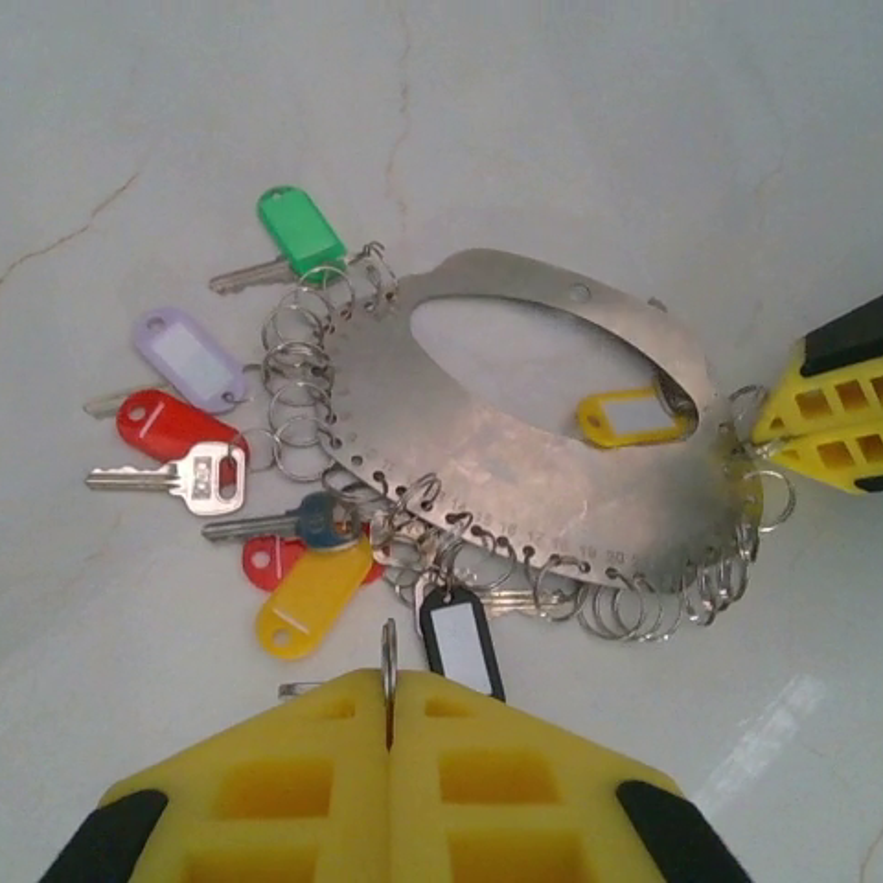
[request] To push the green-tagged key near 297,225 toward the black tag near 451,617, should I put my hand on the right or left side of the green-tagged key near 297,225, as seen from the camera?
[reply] left
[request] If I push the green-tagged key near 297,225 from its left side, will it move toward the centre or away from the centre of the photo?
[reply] toward the centre
